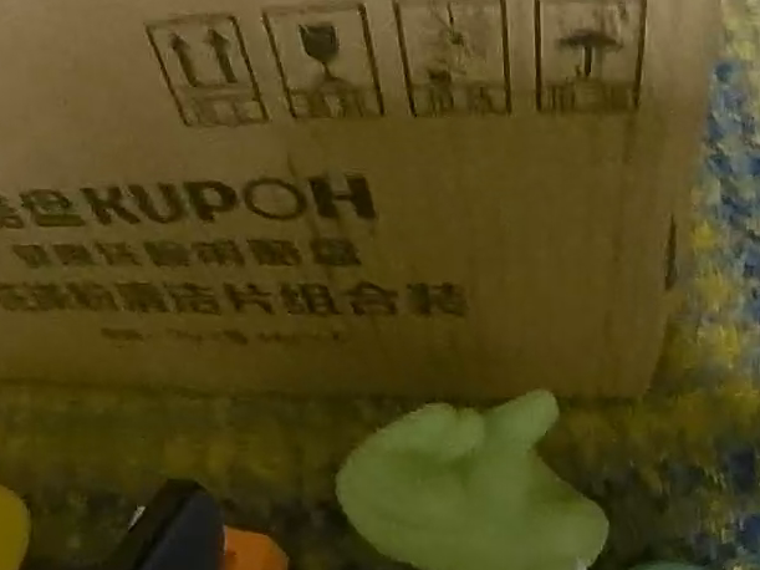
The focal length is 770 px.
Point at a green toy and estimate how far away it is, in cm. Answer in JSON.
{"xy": [448, 489], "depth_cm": 15.7}
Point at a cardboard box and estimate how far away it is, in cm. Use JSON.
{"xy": [137, 96], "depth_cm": 12.5}
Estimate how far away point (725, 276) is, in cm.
23.7
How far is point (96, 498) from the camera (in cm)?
20.1
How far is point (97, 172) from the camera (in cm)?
14.2
